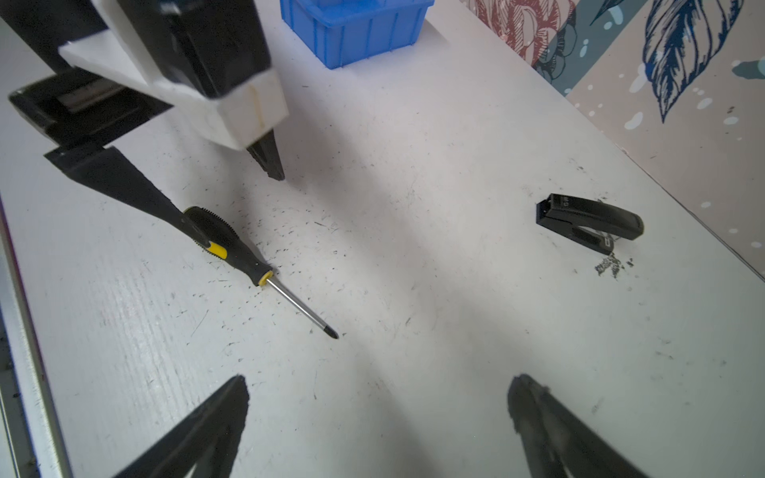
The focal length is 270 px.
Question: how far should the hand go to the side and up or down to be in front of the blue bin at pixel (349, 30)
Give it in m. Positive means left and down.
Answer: (0.036, -0.151)

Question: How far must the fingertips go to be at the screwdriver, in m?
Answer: 0.178

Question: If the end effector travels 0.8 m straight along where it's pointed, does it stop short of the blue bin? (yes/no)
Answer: No.

